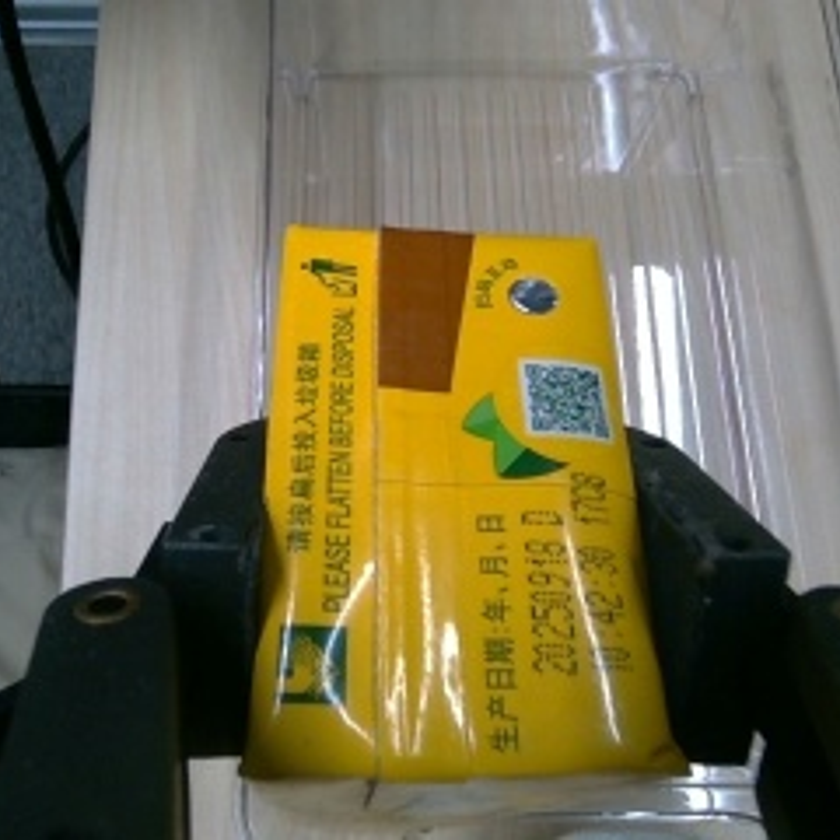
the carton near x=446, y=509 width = 35 mm.
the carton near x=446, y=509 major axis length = 54 mm.
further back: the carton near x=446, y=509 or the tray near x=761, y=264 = The tray.
